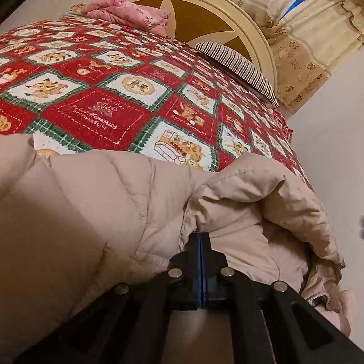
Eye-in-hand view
how far away is the red patchwork quilt at (95, 92) from the camera in this shot
(Unit: inches) Answer: 6.5 in
Tell me the distance from the viewpoint to pixel (211, 134). (Unit: inches) Answer: 9.7 in
Which object lies further away from the lens, pixel (232, 127) or the bed at (125, 92)? Answer: Pixel (232, 127)
I want to know how far pixel (335, 211) is from the camera. (Unit: inches) Answer: 33.4 in
